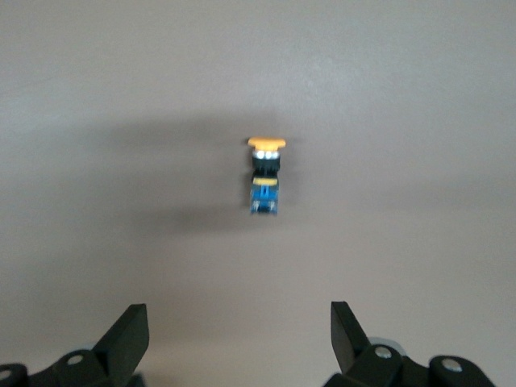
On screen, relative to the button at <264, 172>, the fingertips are lower.
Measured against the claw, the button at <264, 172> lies right.
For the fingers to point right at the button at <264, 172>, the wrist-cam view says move up.
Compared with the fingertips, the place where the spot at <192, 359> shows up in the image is lower.
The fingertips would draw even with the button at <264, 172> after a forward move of 6.4 inches.
